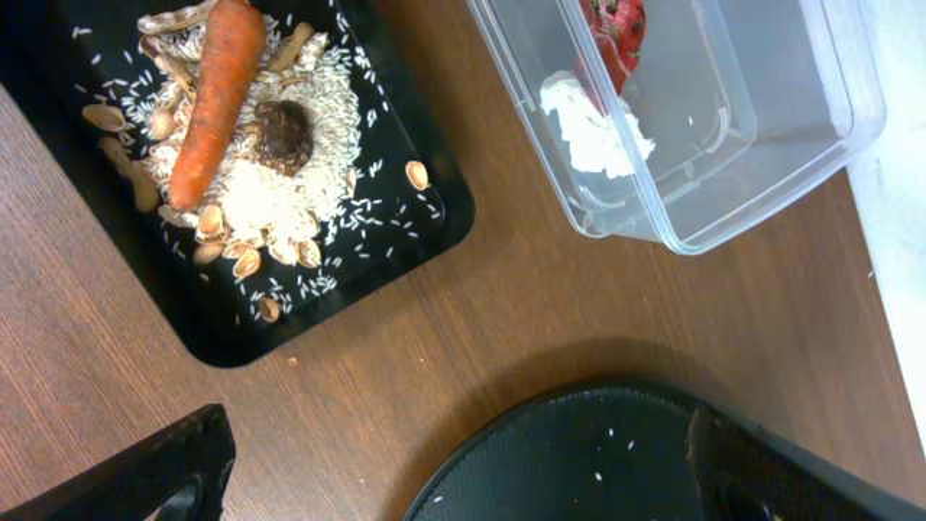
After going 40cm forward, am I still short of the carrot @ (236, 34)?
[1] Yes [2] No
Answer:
[2]
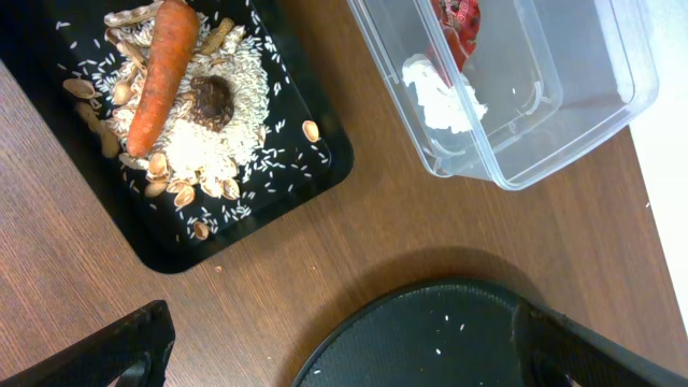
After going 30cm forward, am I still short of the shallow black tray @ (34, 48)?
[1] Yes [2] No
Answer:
[2]
